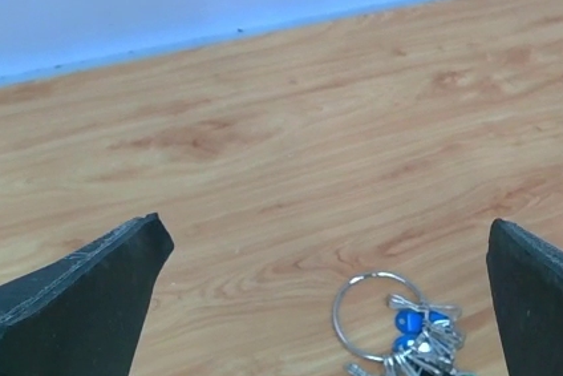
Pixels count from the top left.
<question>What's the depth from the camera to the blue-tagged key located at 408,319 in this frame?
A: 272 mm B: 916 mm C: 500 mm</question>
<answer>C</answer>
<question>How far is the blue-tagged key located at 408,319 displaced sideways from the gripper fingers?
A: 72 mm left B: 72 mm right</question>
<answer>B</answer>
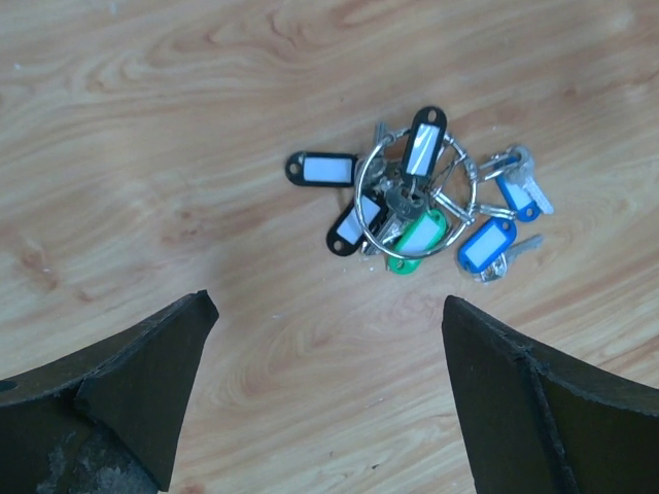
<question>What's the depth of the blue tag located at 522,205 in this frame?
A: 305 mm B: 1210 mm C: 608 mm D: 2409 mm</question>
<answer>A</answer>
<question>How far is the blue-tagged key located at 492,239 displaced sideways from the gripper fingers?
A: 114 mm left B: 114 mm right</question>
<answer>B</answer>
